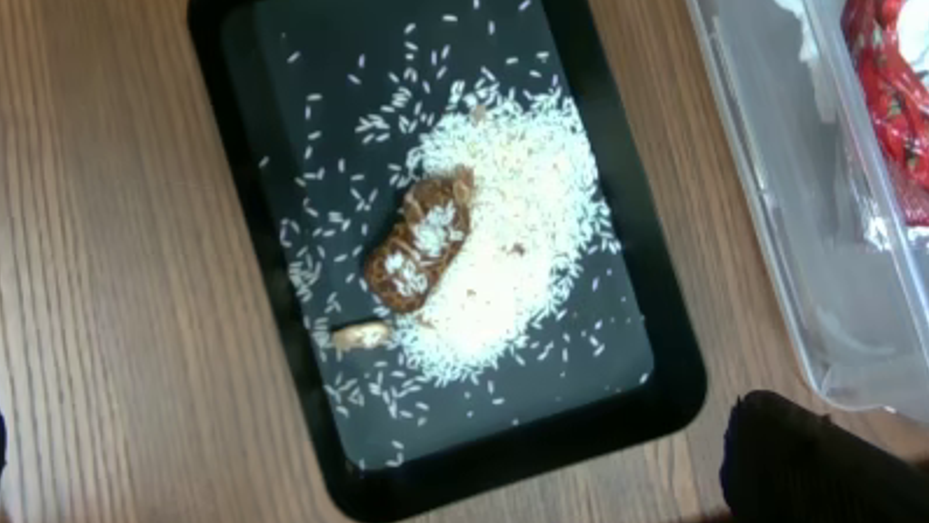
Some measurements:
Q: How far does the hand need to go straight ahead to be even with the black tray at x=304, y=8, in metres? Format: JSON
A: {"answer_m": 0.319}
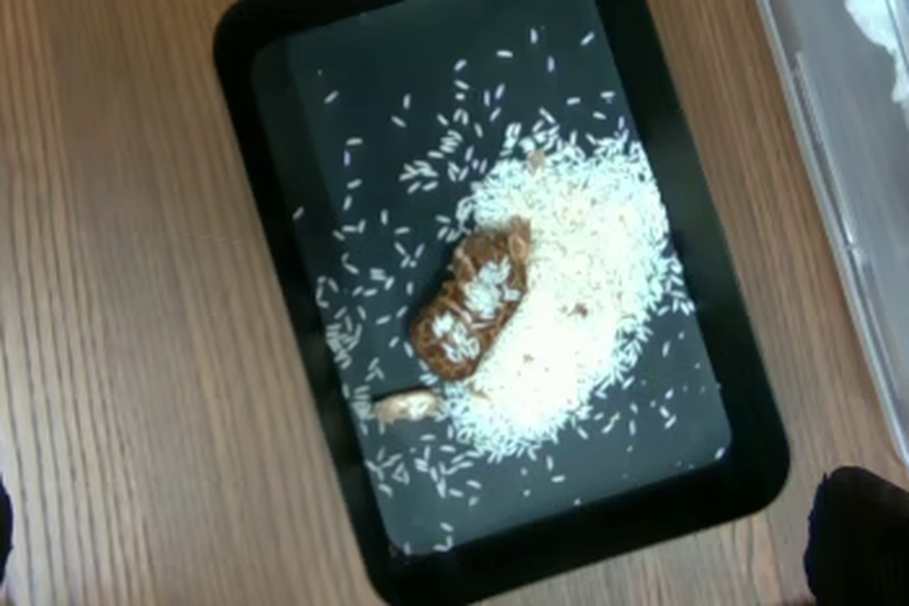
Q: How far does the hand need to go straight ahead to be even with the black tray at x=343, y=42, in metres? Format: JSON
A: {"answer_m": 0.319}
